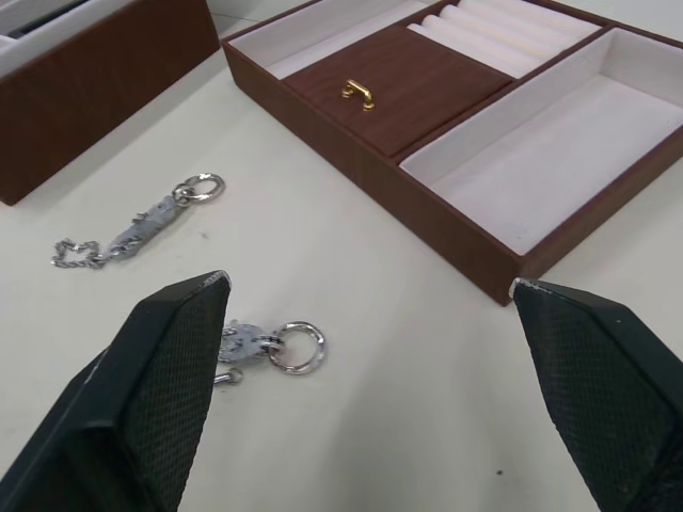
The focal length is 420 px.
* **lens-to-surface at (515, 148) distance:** 20.2cm.
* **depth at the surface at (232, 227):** 18.9cm.
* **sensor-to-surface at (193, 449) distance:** 7.9cm.
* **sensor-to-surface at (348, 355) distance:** 14.6cm.
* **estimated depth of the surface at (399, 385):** 13.8cm.
